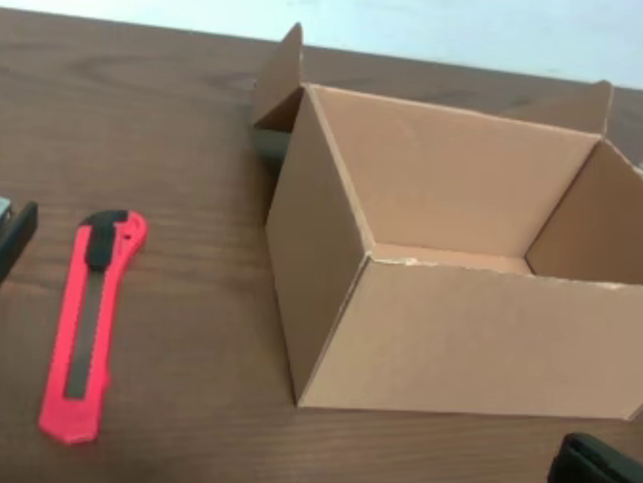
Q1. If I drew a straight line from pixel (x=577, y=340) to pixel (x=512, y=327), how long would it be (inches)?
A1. 1.5 inches

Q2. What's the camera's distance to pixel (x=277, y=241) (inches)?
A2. 13.9 inches

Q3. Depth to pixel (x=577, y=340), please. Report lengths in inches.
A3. 11.3 inches

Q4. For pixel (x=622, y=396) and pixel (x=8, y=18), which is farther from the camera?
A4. pixel (x=8, y=18)

